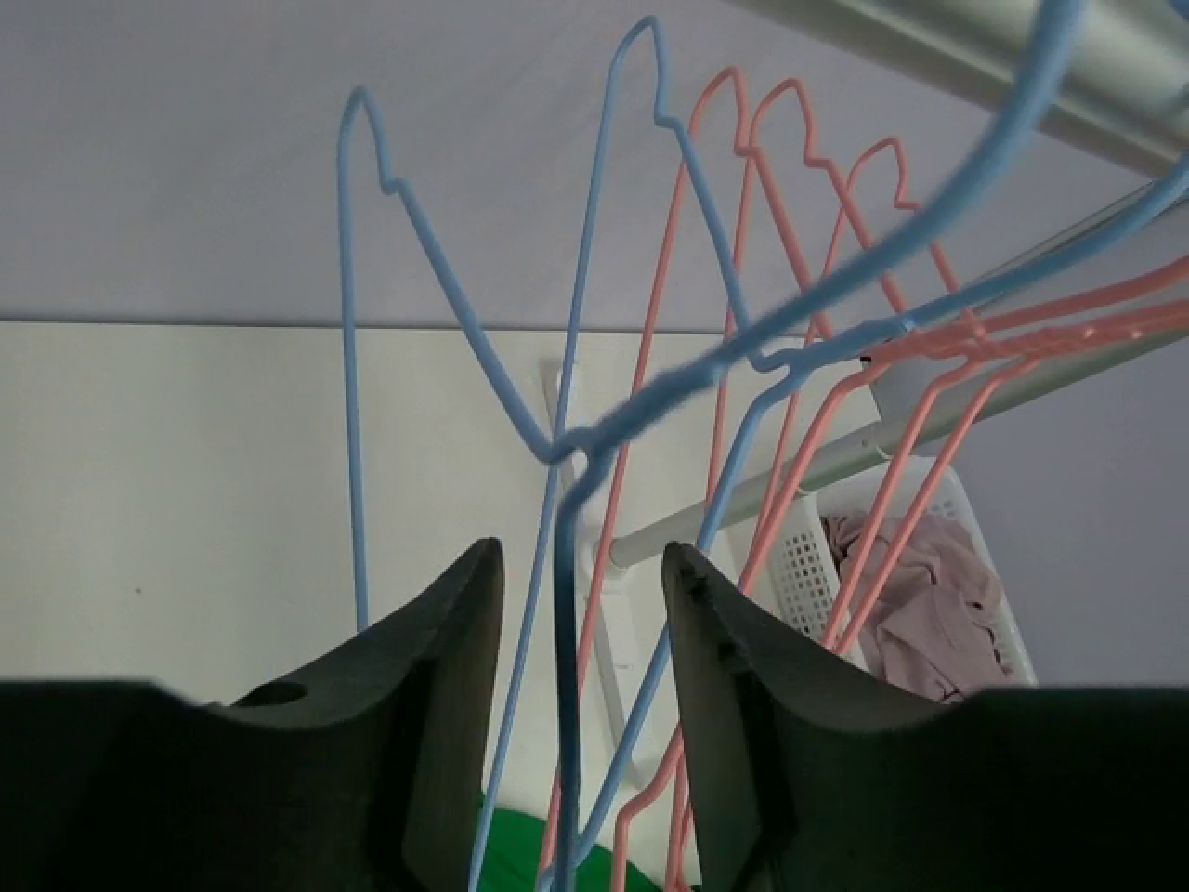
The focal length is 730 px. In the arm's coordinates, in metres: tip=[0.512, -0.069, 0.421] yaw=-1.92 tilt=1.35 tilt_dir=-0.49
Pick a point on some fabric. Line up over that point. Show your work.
Fabric: pixel (513, 844)
Going straight down, the gripper lands at: (263, 709)
Error right in the image ≈ 0.176 m
Error up in the image ≈ -0.080 m
Image right, in the arm's axes = (cos(yaw), sin(yaw)) = (cos(-1.92), sin(-1.92)) = (-0.342, -0.940)
Image up, in the arm's axes = (-sin(yaw), cos(yaw)) = (0.940, -0.342)
Move = error right * image right + error up * image up = 0.176 * (-0.342, -0.940) + (-0.080) * (0.940, -0.342) = (-0.135, -0.138) m
Goal = tip + move = (0.512, -0.069) + (-0.135, -0.138) = (0.377, -0.207) m
Length of the move = sqrt((-0.135)^2 + (-0.138)^2) = 0.193 m
Lined up before the move (within 0.02 m)? 0.193 >= 0.02, so no
